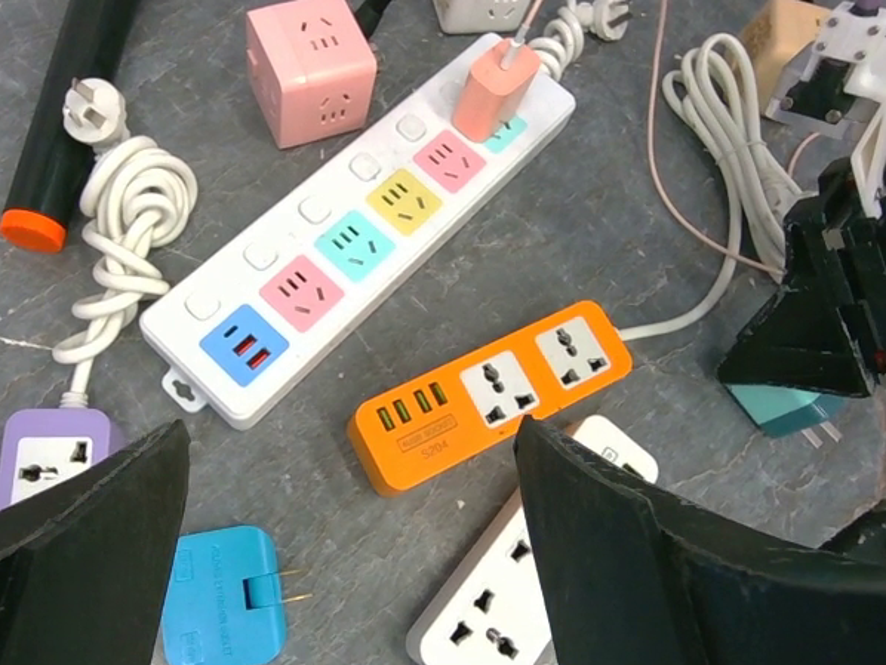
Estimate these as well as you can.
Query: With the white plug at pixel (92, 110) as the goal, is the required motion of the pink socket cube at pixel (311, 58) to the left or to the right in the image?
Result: left
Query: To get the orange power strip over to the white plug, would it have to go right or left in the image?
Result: left
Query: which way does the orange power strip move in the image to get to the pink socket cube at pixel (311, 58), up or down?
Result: up
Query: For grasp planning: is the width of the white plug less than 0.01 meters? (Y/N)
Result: N
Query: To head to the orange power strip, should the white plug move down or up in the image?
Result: down
